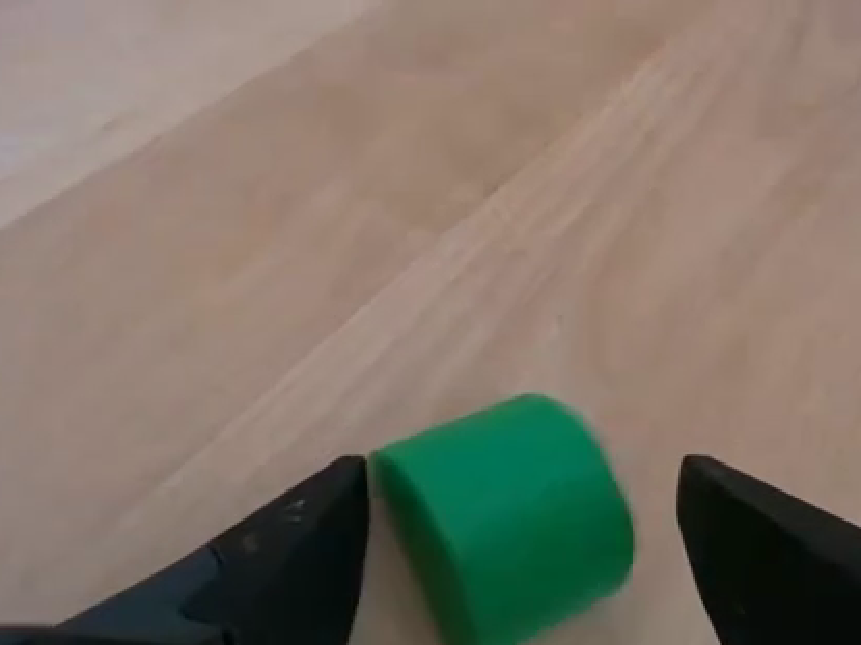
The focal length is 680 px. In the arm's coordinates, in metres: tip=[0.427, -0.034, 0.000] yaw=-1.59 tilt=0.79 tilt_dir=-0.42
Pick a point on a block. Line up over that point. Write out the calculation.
Block: at (509, 525)
Spot straight below the gripper: (517, 497)
Gap right in the image ≈ -0.007 m
Gap up in the image ≈ -0.007 m
Image right, in the arm's axes = (cos(yaw), sin(yaw)) = (cos(-1.59), sin(-1.59)) = (-0.019, -1.000)
Image up, in the arm's axes = (-sin(yaw), cos(yaw)) = (1.000, -0.019)
Move = gap right × image right + gap up × image up = -0.007 × (-0.019, -1.000) + (-0.007) × (1.000, -0.019) = (-0.007, 0.007) m
New position = tip + move = (0.427, -0.034) + (-0.007, 0.007) = (0.420, -0.027) m
Length of the move = √((-0.007)² + 0.007²) = 0.010 m
Lined up before moving (within 0.02 m)? 0.010 < 0.02, so yes
